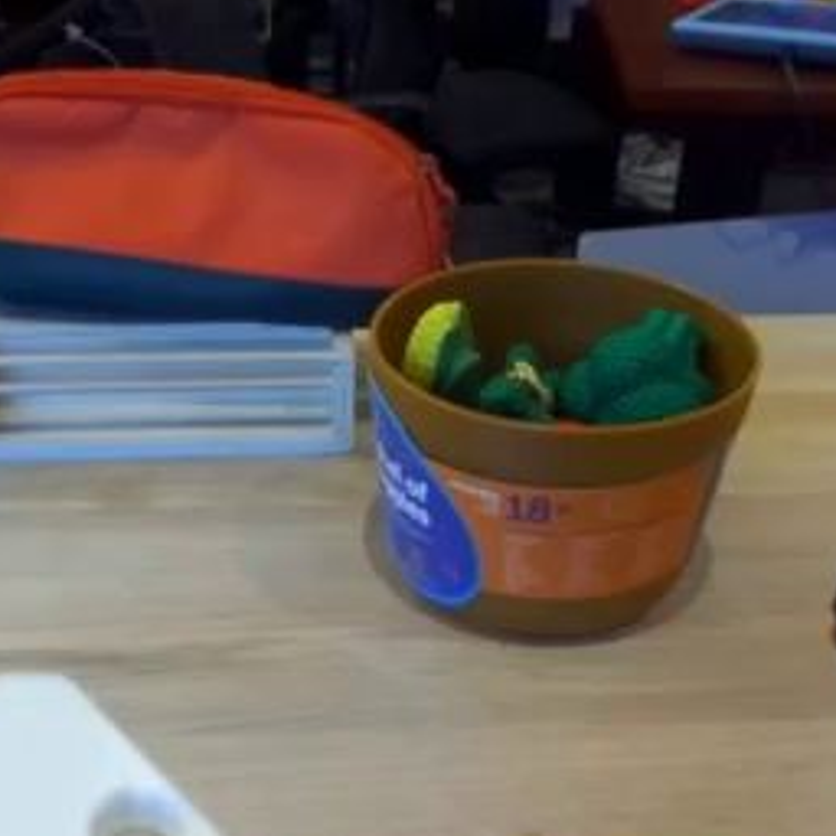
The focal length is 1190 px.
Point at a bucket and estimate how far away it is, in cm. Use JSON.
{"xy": [540, 514], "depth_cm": 40.4}
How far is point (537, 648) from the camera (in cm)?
44.5
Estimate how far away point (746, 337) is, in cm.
43.3
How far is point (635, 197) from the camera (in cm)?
286.5
